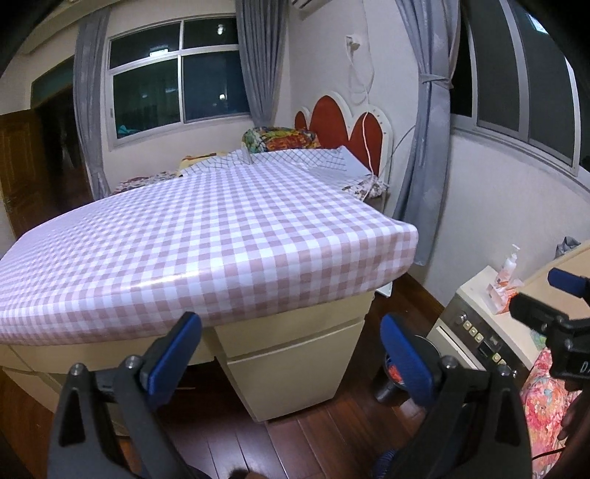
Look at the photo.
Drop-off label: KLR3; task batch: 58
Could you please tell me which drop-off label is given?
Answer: The drop-off label given is KLR3.
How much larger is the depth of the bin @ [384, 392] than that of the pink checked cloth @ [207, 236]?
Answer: 35.0 centimetres.
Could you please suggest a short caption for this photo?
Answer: Bedroom seen from a gripper camera
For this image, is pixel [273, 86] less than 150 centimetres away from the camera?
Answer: No.
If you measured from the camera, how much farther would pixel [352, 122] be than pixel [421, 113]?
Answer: 61.5 centimetres.
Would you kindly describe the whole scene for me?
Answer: This is a wide-angle view of a bedroom, with a large bed under a checked cover, a red and white headboard, grey curtains and dark windows. A pale cabinet with a pump bottle on top stands to the right, and a dark bin sits on the dark wooden floor. Black and blue gripper parts are visible along the lower and right edges.
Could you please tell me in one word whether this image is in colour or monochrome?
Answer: Colour
